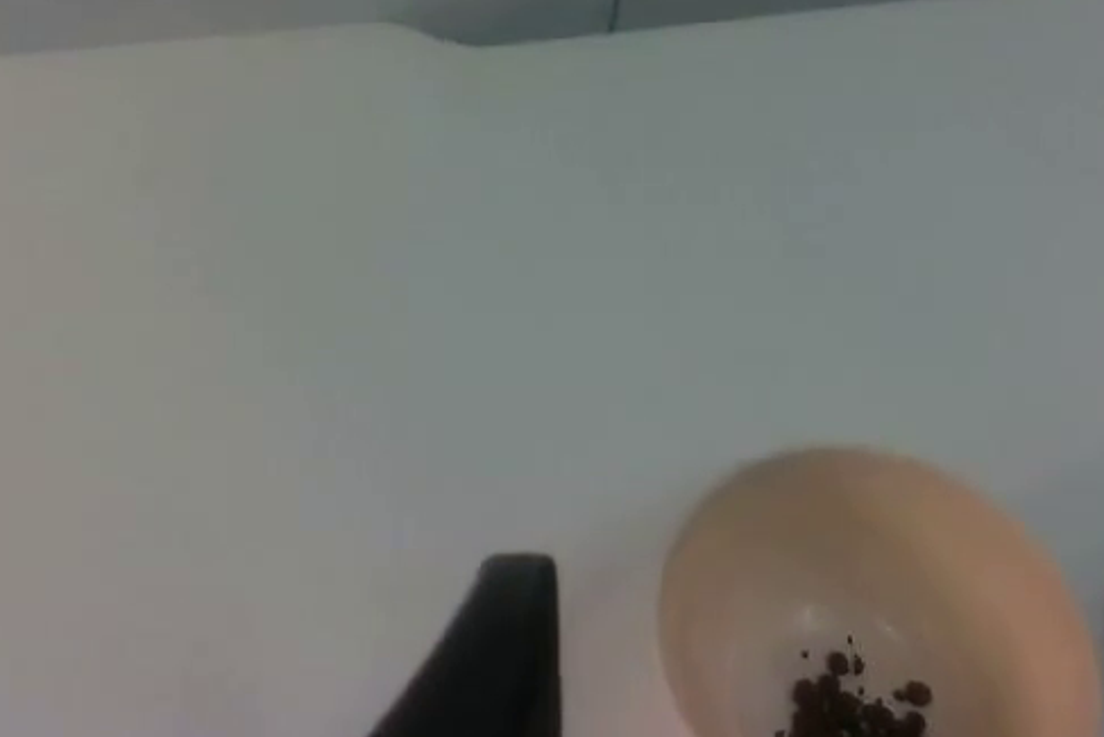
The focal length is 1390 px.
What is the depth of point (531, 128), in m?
0.69
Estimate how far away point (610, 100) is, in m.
0.71
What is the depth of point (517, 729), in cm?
10.9
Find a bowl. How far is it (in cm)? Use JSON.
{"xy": [824, 552], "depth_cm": 51.8}
